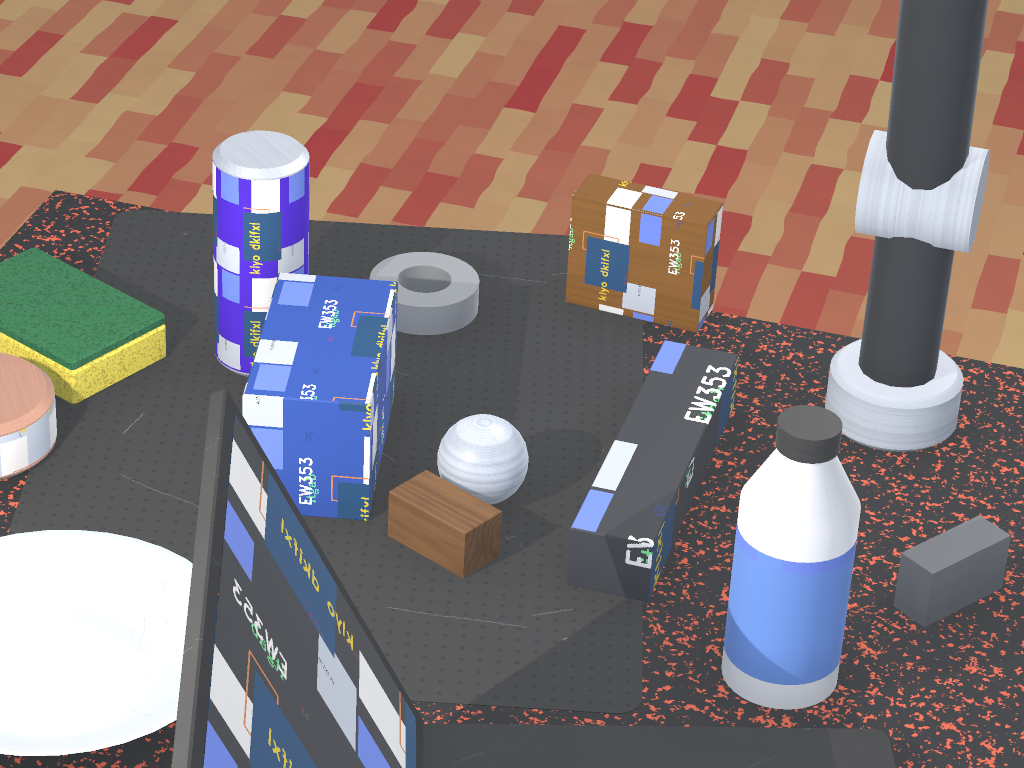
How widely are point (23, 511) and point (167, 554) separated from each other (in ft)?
0.359

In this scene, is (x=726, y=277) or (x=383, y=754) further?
(x=726, y=277)

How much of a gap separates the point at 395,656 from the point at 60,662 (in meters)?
0.162

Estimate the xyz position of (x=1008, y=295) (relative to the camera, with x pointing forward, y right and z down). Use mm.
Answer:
(3226, 581, -104)

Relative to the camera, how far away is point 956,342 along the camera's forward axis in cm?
313.0

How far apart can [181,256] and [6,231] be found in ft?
5.326

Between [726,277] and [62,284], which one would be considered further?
[726,277]

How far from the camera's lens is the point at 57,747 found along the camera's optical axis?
1.261 meters

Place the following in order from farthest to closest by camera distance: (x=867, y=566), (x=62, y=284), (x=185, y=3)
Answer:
(x=185, y=3), (x=62, y=284), (x=867, y=566)

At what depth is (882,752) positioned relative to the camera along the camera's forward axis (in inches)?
50.82

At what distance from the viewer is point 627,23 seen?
150.07 inches

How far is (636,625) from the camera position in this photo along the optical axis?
1.384 metres

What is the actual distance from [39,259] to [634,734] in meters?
0.514

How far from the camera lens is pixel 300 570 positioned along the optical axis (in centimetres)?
119.5

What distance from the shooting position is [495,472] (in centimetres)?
143.7

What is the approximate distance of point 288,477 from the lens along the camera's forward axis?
1.437 m

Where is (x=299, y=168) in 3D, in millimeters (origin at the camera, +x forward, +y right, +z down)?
(1500, -116, -117)
